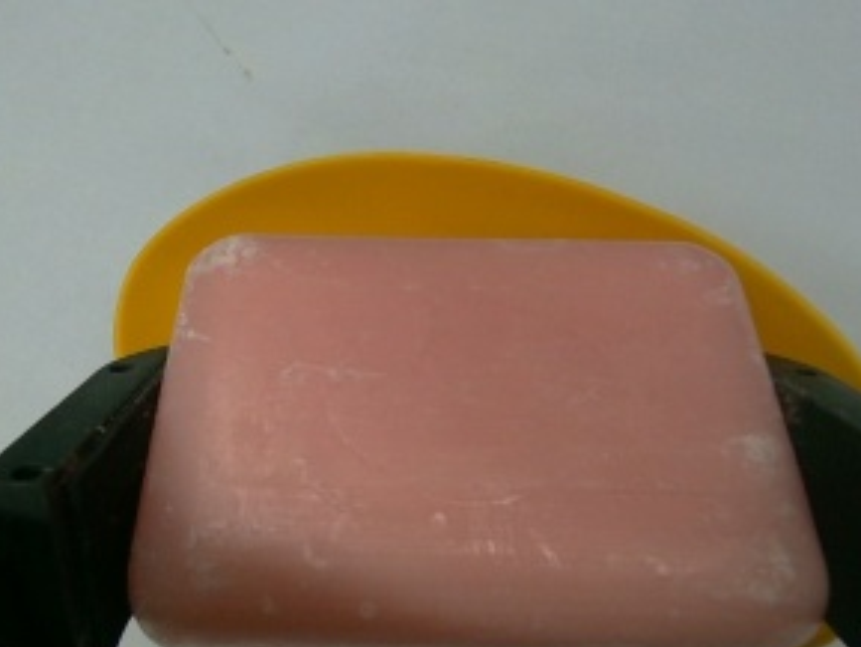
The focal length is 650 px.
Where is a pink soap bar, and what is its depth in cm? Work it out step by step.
Pixel: (475, 469)
Opposite edges: (154, 442), (792, 450)
Size in the image = sqrt((792 - 154)^2 + (450 - 442)^2) = 638 px
Real size: about 7.3 cm
Depth = focal length * real size / size in the image = 650 * 7.3 / 638 = 7.4 cm
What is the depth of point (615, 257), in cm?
8.3
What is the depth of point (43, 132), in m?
0.21
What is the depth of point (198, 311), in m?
0.08
